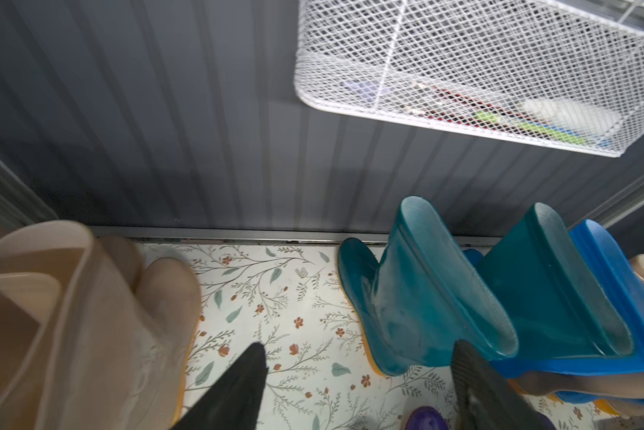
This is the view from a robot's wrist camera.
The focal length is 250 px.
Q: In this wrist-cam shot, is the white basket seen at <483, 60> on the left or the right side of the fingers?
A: Right
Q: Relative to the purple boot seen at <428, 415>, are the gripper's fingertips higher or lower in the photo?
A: Higher
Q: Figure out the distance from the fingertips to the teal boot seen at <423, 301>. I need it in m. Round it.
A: 0.18 meters
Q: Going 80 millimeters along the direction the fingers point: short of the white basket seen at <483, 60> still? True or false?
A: True
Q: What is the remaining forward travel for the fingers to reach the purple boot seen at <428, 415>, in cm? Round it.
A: 14 centimeters
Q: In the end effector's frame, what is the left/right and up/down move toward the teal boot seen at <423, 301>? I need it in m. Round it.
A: Right 0.07 meters / down 0.11 meters
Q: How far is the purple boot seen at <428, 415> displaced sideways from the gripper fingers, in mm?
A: Right 104 millimeters
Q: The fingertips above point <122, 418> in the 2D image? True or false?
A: True
